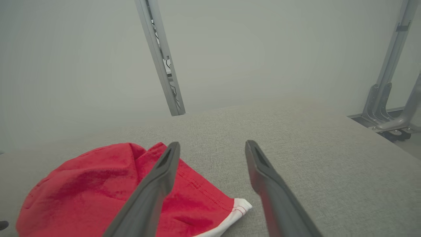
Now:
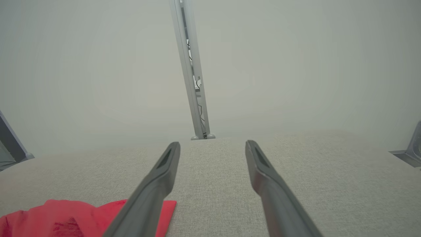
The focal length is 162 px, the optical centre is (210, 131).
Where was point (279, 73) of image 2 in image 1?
[244, 50]
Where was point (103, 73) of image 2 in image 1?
[68, 61]
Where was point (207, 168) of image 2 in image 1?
[179, 136]
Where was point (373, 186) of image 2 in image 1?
[313, 133]
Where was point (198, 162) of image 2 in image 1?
[171, 133]
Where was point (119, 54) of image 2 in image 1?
[83, 39]
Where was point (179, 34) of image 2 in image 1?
[142, 15]
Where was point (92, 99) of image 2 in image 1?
[61, 90]
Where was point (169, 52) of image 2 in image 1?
[134, 34]
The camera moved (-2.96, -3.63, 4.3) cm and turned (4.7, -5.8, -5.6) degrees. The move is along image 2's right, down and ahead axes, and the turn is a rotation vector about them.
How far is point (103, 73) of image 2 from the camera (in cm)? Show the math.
Same point in image 1: (68, 61)
Lens distortion: small
Corrected for the turn = (68, 61) rotated by (-4.7, 5.8, 5.6) degrees = (104, 70)
Parallax in y = 70 − 73 = -3 px, too small to triangulate
Depth by eye ≈ 65.7 cm
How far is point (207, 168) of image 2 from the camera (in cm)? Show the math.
Same point in image 1: (179, 136)
Lens distortion: small
Corrected for the turn = (179, 136) rotated by (-4.7, 5.8, 5.6) degrees = (195, 147)
Parallax in y = 147 − 168 = -21 px
Pixels from centre = 147 − 131 = 16 px
Depth = (focal length × move down − pixels from centre × move ahead) ÷ parallax = (162 × (-3.63) − 16 × 4.3) ÷ (-21) = (-588.06 − 68.8) ÷ (-21) = -656.86 ÷ (-21) = 31.3 cm
